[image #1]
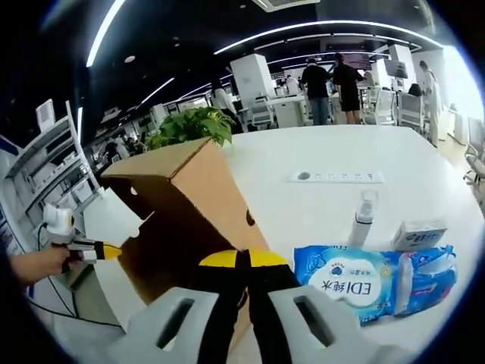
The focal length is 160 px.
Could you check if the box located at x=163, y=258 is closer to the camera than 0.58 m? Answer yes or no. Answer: yes
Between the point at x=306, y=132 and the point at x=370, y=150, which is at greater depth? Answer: the point at x=306, y=132
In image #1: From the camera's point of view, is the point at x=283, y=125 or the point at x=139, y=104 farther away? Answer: the point at x=139, y=104
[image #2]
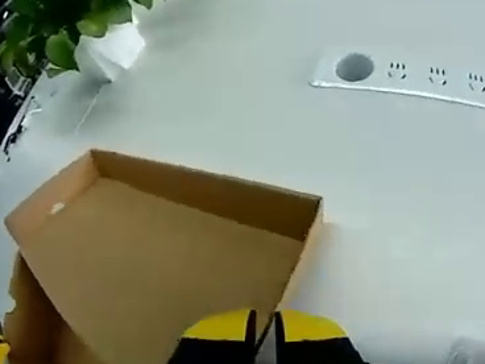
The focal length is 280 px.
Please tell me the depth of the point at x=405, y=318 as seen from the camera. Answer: 0.146 m
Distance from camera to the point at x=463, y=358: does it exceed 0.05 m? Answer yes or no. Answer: yes
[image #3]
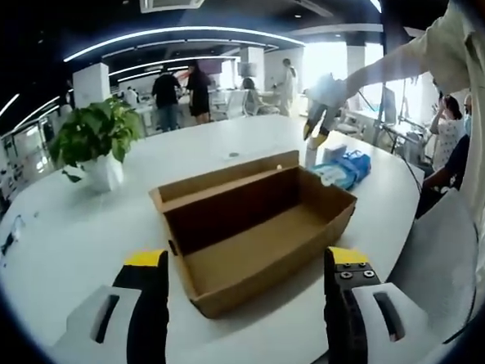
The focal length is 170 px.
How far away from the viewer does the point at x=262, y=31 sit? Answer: 3.426 m
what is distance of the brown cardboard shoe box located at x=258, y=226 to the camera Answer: 0.337 m
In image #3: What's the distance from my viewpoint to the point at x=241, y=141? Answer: 0.768 m
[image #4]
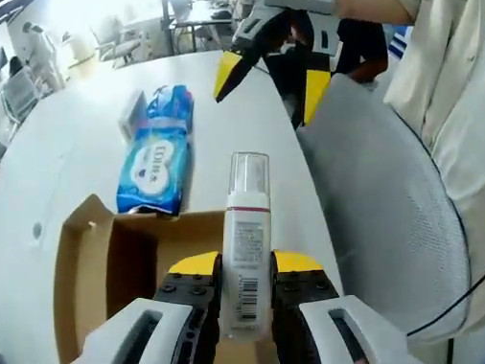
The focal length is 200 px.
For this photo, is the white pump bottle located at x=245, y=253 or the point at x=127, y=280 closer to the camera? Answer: the white pump bottle located at x=245, y=253
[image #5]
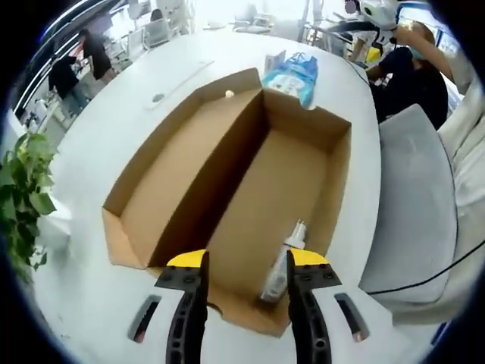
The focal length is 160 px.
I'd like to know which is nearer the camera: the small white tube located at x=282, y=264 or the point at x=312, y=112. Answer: the small white tube located at x=282, y=264
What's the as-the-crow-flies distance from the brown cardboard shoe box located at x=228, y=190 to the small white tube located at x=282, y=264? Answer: 0.134 m
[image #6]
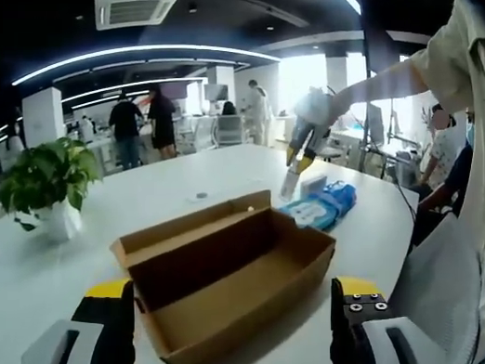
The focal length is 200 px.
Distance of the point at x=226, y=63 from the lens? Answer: 5.601 m
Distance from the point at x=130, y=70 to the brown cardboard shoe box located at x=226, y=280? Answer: 6.224 m
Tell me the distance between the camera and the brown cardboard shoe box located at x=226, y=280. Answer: 0.316 m
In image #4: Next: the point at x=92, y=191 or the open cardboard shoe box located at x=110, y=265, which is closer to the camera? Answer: the open cardboard shoe box located at x=110, y=265
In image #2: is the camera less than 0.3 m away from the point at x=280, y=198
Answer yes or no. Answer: yes
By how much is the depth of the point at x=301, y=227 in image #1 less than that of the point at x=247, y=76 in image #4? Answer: 0.232 m
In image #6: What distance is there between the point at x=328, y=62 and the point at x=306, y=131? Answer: 5.140 m
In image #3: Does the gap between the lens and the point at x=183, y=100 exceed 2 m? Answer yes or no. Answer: yes
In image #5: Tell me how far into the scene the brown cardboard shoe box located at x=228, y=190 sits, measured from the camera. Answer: 0.244 m
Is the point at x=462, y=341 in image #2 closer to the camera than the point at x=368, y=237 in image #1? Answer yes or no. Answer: yes
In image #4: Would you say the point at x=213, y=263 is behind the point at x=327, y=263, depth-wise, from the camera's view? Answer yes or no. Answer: no
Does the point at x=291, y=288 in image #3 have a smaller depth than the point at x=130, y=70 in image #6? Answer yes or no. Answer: yes
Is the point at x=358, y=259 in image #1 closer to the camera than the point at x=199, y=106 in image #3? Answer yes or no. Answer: yes
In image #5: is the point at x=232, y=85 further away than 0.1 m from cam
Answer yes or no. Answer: yes
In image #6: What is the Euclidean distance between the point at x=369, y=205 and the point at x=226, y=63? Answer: 6.496 m
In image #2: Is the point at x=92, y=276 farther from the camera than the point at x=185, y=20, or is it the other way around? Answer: the point at x=185, y=20
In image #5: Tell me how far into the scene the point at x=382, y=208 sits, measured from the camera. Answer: 0.260 m
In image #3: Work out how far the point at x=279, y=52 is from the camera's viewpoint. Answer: 4.743 m
